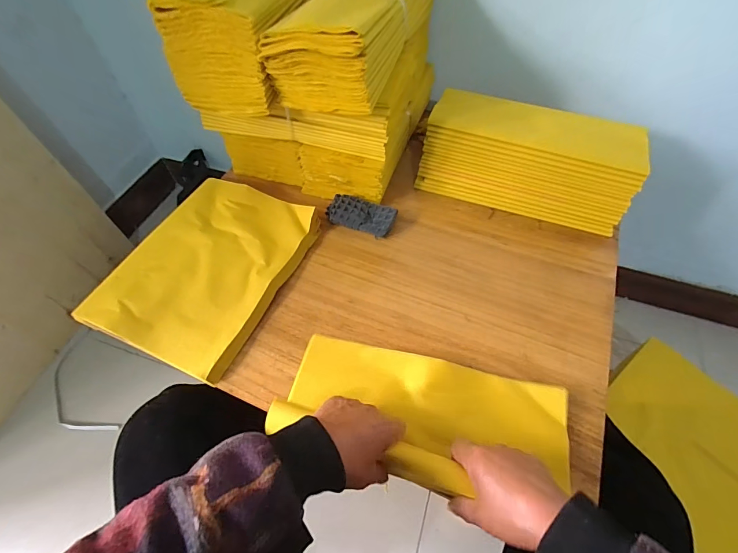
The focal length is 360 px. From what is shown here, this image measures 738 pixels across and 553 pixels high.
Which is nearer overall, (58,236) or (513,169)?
(513,169)

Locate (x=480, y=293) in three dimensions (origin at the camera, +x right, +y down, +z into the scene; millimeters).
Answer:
(159, 25, 521)

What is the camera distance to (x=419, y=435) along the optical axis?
0.410 metres

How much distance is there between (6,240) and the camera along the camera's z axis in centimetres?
78.1

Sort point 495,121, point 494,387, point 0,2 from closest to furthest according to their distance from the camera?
point 494,387 → point 495,121 → point 0,2

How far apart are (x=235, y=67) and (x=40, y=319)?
2.660 ft

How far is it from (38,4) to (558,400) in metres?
1.307

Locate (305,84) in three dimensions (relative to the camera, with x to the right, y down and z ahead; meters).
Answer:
(-0.082, -0.248, 0.470)

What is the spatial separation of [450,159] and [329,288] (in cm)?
28.8

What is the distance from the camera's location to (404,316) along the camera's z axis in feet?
1.646

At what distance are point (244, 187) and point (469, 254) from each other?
1.260 feet

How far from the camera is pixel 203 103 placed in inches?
21.09

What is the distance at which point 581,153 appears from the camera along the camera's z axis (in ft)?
1.717

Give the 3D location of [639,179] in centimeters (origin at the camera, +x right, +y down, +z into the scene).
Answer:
(37.8, -13.6, 50.8)

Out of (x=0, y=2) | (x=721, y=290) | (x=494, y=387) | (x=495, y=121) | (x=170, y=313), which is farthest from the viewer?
(x=721, y=290)

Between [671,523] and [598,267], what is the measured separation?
1.070ft

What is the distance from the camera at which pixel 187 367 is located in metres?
0.447

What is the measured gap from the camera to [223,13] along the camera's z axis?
16.92 inches

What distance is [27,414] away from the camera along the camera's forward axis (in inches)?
33.14

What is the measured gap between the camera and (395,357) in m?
0.456

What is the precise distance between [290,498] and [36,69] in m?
1.157

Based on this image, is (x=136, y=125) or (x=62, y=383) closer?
(x=62, y=383)
